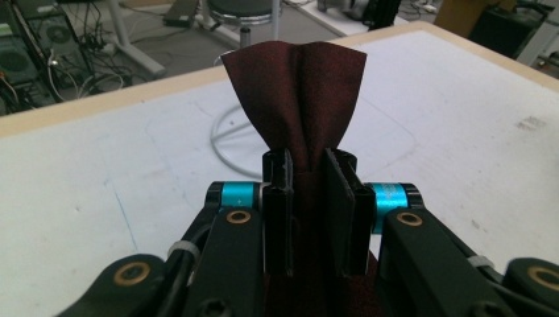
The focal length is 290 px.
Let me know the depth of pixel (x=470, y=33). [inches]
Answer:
approx. 81.1 in
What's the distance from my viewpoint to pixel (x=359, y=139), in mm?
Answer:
approx. 356 mm
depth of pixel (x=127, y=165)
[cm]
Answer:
approx. 29.5 cm
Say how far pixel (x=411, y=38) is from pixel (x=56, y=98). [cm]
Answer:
approx. 141.6 cm
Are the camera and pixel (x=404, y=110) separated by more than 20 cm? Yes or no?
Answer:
yes
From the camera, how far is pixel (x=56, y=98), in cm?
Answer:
approx. 124.4 cm
